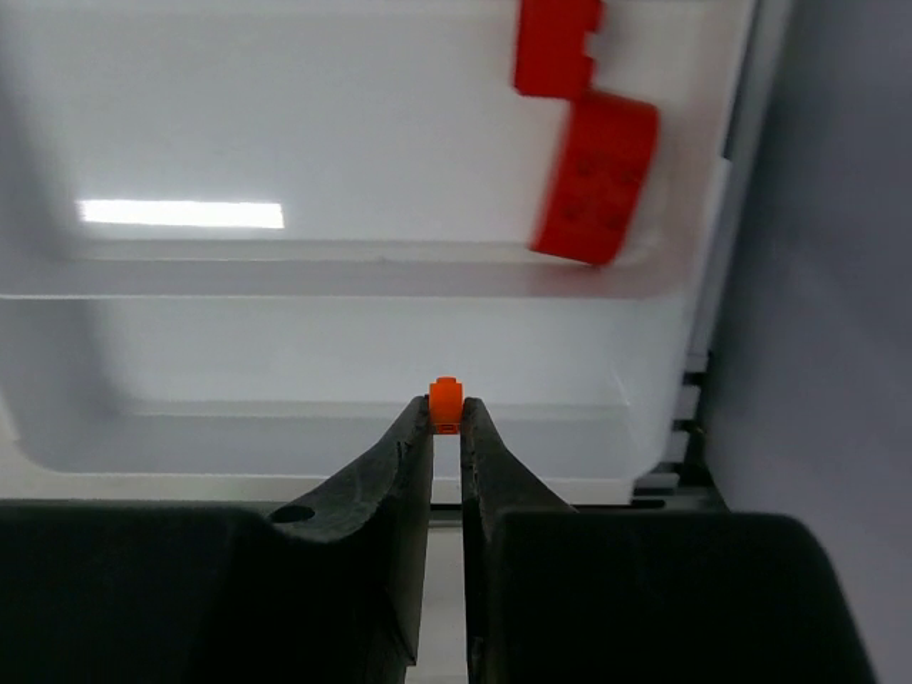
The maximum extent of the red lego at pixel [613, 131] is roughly 5.9 cm.
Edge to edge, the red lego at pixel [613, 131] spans 3.1 cm.
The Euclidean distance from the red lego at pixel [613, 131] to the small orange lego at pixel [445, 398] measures 11.6 cm.
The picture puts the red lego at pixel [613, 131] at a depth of 19.1 cm.
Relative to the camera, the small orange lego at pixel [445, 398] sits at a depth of 13.4 cm.
